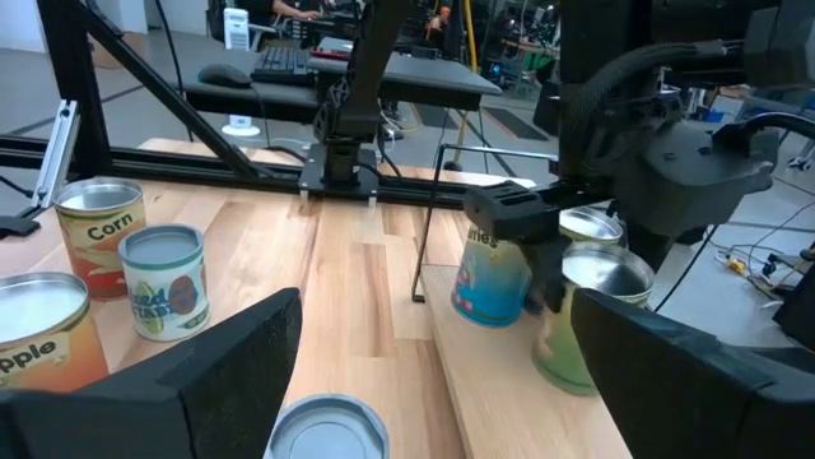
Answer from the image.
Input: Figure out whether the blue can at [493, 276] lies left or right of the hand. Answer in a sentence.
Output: I'd say right.
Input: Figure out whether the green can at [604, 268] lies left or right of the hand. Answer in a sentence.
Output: I'd say right.
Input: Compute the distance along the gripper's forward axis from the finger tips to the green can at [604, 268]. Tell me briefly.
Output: Roughly 16.6 centimetres.
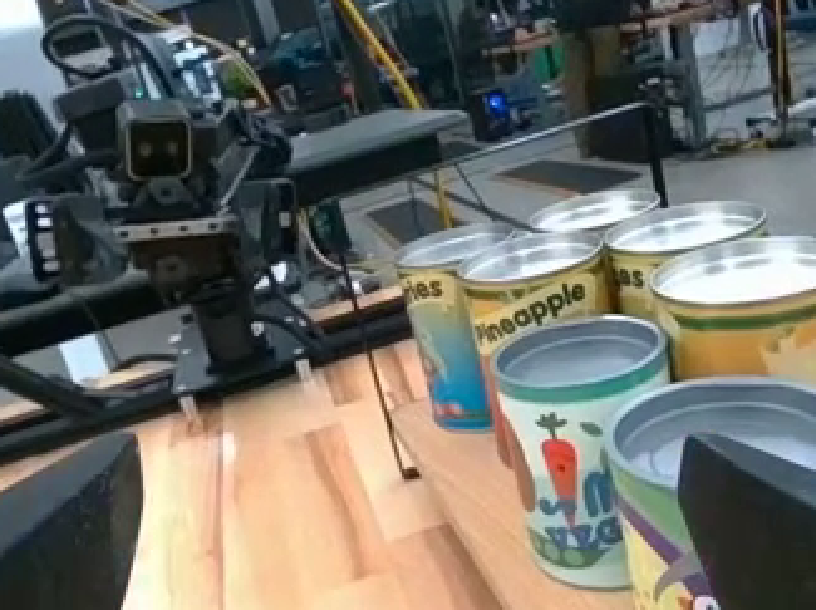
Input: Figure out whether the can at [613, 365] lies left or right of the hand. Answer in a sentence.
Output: I'd say right.
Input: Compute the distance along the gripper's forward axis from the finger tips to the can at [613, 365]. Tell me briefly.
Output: Roughly 17.9 centimetres.
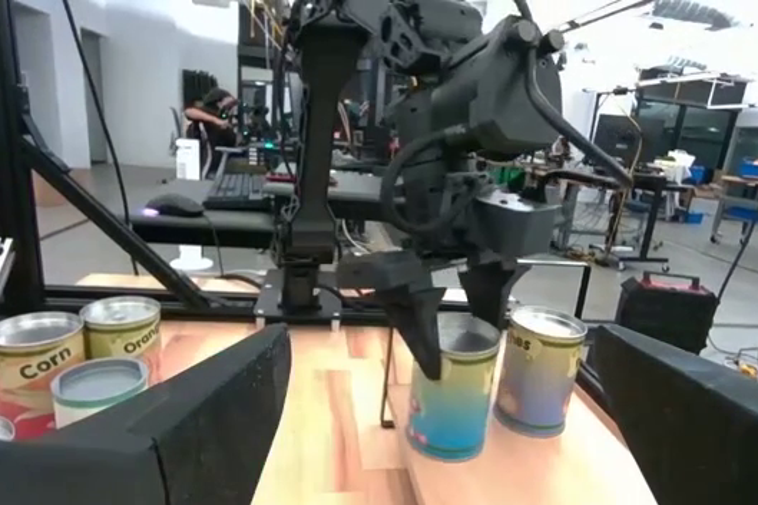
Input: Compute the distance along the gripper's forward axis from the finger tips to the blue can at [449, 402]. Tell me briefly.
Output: Roughly 20.1 centimetres.
